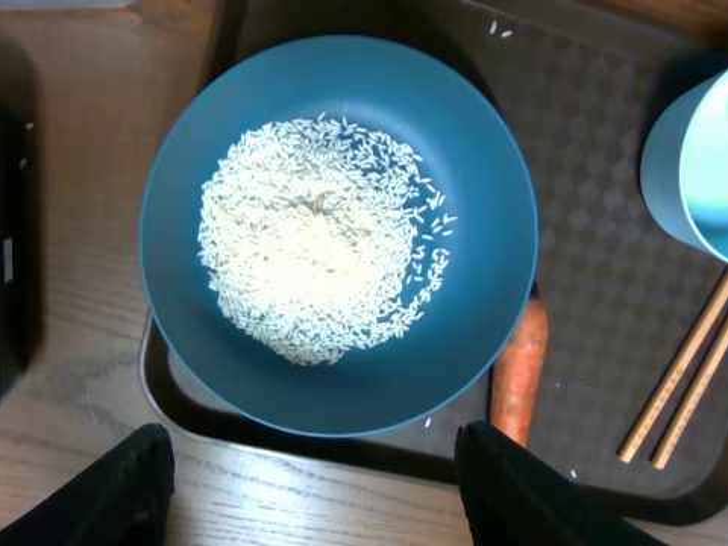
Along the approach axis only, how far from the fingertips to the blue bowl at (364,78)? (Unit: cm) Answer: 20.8
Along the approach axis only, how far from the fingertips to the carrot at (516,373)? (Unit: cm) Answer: 16.7
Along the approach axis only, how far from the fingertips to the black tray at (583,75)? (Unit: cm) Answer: 24.4
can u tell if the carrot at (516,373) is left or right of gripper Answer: right
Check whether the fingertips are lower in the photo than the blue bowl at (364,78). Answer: yes
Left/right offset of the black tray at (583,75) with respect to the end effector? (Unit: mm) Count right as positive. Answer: 159
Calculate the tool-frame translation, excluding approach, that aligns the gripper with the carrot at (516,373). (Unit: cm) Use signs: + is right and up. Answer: [12.0, -11.1]
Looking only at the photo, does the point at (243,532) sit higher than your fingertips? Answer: no
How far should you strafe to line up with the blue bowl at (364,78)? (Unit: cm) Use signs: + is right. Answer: 2.6
